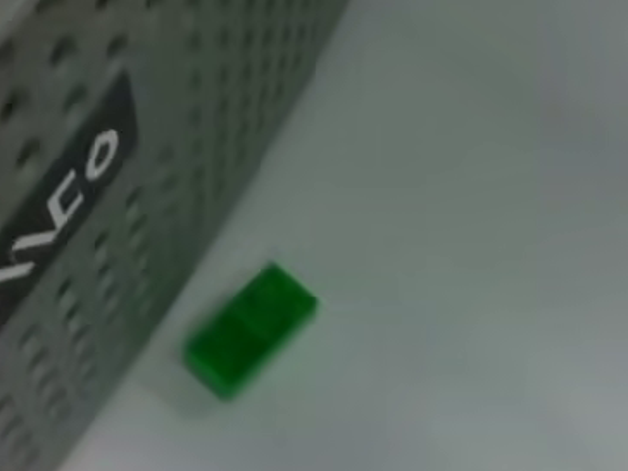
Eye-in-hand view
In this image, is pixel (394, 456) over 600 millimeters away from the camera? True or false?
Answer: false
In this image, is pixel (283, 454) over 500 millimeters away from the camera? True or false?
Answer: false
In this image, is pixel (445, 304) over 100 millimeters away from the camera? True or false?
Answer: true
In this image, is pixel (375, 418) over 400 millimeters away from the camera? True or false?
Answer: false
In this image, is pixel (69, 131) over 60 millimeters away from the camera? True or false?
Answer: true
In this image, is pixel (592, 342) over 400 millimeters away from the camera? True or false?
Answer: false
